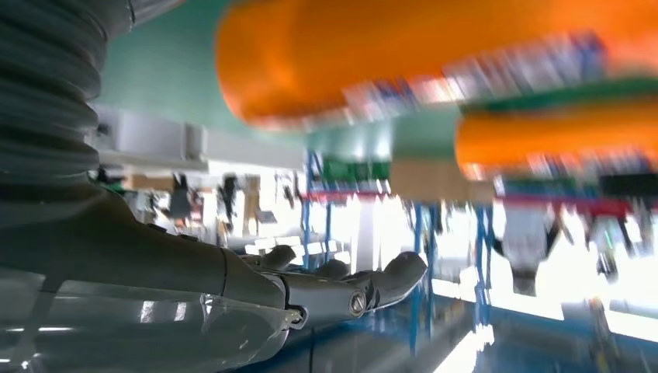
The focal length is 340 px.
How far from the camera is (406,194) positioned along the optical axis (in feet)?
2.796

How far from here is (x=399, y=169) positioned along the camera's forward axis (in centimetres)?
85.6
